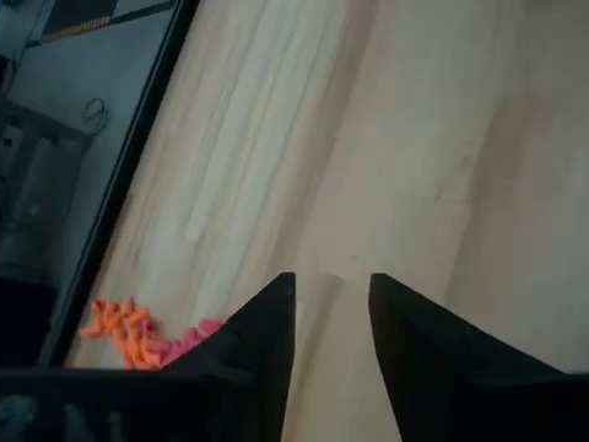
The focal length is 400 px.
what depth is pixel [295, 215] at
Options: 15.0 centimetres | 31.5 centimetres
31.5 centimetres
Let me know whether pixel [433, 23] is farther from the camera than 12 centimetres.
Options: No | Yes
Yes
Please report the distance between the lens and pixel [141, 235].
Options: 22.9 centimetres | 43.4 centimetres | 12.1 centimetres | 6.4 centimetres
43.4 centimetres
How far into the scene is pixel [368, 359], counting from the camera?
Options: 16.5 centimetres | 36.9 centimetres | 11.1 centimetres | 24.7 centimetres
24.7 centimetres
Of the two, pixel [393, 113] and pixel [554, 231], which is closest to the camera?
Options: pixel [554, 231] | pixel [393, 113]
pixel [554, 231]
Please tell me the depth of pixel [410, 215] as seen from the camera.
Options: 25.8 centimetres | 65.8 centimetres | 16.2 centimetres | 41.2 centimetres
25.8 centimetres
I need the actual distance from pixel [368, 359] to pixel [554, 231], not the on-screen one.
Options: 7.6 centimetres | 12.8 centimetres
12.8 centimetres
